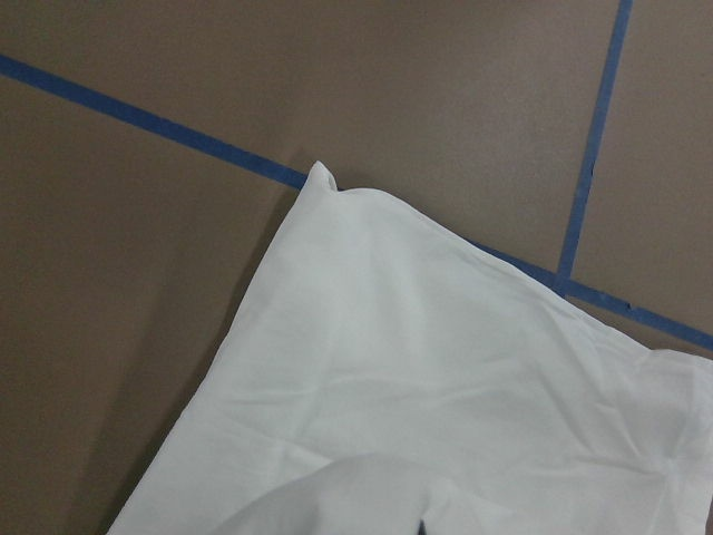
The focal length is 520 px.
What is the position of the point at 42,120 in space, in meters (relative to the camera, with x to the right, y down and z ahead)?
(-0.167, -0.079, 0.274)

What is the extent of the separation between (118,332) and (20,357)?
0.155ft

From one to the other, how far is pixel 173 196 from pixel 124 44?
0.299 ft

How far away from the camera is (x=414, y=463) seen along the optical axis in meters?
0.290

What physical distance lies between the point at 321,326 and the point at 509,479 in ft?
0.473

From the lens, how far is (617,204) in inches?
13.61

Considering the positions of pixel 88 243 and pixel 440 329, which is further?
pixel 440 329

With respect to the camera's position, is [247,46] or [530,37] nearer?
[247,46]

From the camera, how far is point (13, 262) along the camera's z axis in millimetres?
264

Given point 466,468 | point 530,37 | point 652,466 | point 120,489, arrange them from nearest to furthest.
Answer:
point 120,489, point 466,468, point 652,466, point 530,37

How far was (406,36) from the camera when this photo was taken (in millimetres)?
328

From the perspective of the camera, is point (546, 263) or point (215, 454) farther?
point (546, 263)

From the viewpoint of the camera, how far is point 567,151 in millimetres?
343

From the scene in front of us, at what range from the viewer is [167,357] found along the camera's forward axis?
10.76 inches

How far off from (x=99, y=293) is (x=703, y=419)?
1.234 ft

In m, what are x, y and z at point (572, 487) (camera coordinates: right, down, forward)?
(0.130, 0.131, 0.312)

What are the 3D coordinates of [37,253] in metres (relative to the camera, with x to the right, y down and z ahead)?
(-0.165, -0.009, 0.266)

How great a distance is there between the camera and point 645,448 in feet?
1.067

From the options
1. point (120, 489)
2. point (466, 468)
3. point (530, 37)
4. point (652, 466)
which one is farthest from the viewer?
point (530, 37)

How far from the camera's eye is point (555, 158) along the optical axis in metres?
0.340

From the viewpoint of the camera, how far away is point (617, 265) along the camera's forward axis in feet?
1.114

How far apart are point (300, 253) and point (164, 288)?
0.246ft

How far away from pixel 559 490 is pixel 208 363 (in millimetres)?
219
